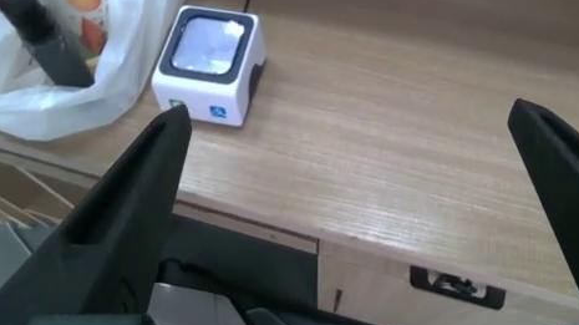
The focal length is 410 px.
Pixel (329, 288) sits 75.4cm from the camera.
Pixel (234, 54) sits 43.2cm from the camera.
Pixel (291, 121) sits 46.3cm from the camera.
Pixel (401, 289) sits 64.7cm from the camera.
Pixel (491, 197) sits 41.7cm from the camera.
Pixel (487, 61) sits 49.9cm from the camera.
